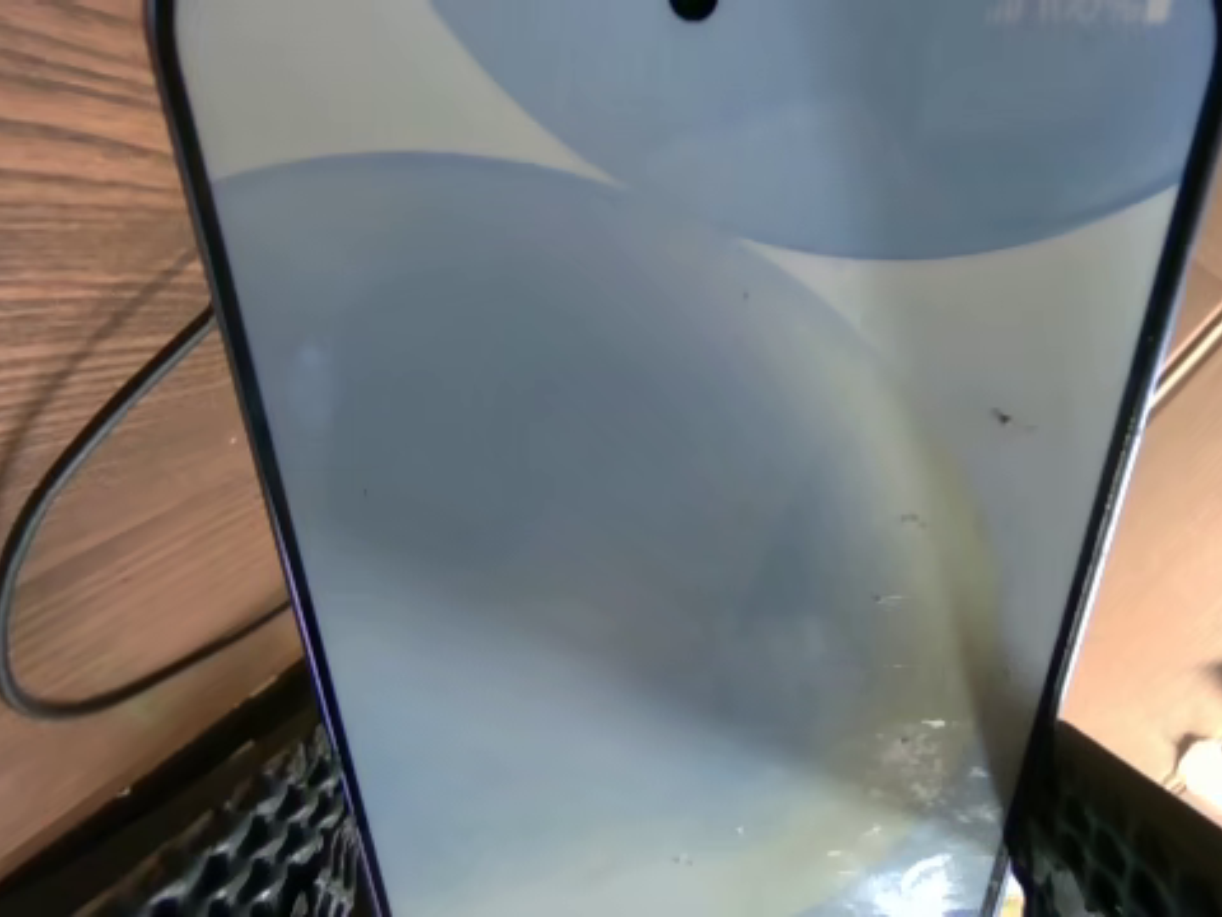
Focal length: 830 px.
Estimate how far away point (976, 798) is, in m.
0.089
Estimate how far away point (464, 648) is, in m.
0.084
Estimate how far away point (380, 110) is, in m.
0.061
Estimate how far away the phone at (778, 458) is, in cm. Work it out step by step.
Physical size ≈ 7.7 cm
Edge pixels: (255, 458), (1129, 458)
Size in pixels = 1129 - 255 = 874 px
Depth = focal length · physical size / size in pixels = 830 · 7.7 / 874 = 7.3 cm
